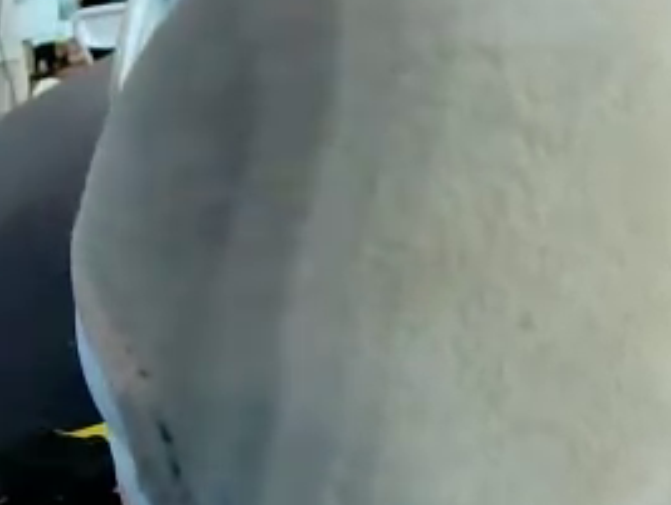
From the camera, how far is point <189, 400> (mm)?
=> Around 48 millimetres.
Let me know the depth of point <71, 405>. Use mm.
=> Close to 148 millimetres.
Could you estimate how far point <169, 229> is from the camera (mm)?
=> It's 48 millimetres away.
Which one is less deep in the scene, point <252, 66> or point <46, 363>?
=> It looks like point <252, 66> is nearer.
